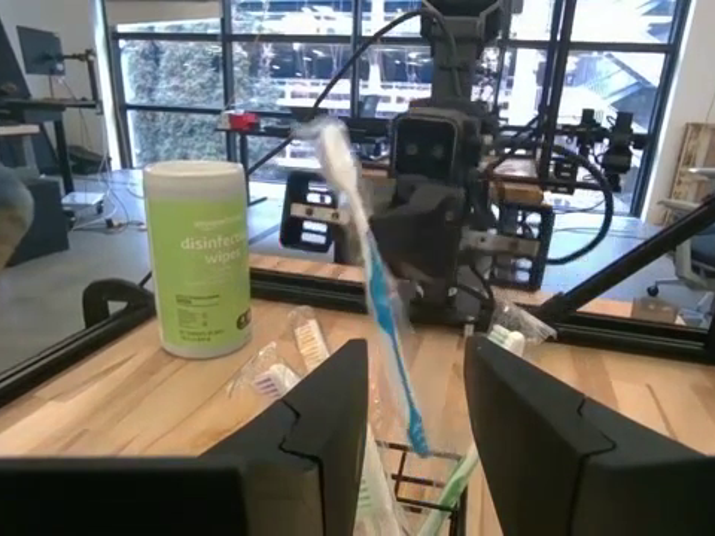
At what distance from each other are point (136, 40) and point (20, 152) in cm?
200.9

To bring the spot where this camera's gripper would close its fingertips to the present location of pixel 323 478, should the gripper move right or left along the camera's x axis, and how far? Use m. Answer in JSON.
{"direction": "left", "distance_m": 0.019}

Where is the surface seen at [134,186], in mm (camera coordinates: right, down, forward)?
(-2164, -788, 4772)

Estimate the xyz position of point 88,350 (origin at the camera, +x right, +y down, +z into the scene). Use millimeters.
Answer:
(-310, 96, 565)

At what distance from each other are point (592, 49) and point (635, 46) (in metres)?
0.315

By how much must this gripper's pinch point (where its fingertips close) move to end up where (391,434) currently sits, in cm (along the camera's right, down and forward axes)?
(1.7, 13.3, 33.4)

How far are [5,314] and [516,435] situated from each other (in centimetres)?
314.6

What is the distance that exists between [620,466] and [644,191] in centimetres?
450.0

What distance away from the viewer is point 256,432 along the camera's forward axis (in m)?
0.064

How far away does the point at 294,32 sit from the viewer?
14.682 ft

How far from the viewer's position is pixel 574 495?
0.059m

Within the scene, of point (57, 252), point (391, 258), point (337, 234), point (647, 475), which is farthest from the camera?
point (57, 252)

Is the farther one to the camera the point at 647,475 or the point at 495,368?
the point at 495,368

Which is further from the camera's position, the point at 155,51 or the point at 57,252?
the point at 155,51

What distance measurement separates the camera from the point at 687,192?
3.634 meters

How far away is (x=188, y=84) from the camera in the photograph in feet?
15.893

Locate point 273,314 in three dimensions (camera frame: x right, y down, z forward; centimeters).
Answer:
(-11.8, 6.6, 68.5)

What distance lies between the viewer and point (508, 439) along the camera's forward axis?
0.259 ft

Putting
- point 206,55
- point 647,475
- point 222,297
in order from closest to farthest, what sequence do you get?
point 647,475 < point 222,297 < point 206,55

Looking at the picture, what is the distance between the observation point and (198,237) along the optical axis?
0.515 meters

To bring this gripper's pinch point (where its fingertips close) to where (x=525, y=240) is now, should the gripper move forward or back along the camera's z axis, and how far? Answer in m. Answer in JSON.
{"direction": "forward", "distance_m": 0.195}

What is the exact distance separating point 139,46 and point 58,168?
5.501 feet

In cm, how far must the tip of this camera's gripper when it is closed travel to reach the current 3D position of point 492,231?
21.9

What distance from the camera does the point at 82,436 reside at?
431 mm

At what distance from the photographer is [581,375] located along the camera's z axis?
1.797 ft

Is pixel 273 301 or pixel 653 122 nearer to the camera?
pixel 273 301

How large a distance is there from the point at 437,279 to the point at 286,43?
476.1 centimetres
